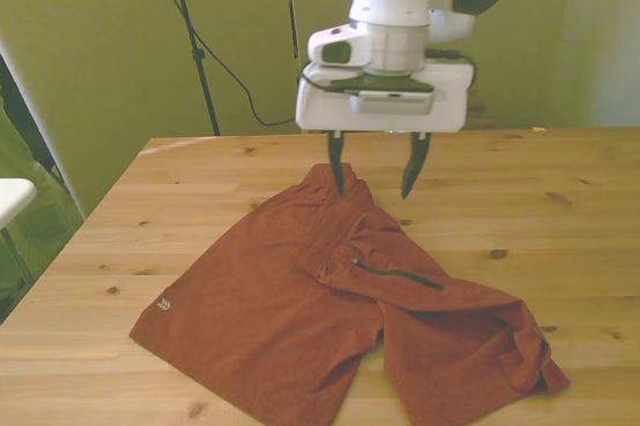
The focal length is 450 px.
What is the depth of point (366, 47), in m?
0.462
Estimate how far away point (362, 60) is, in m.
0.469
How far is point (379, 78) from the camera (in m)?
0.487
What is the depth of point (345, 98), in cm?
50.7
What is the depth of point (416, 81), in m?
0.503
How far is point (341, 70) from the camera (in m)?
0.482
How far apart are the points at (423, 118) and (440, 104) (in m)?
0.025
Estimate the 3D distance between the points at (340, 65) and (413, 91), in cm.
9.1
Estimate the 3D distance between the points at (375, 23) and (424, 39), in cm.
5.6
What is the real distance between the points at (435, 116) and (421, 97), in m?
0.030
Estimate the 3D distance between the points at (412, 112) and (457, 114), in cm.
5.3
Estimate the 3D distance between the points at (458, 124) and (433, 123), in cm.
3.1
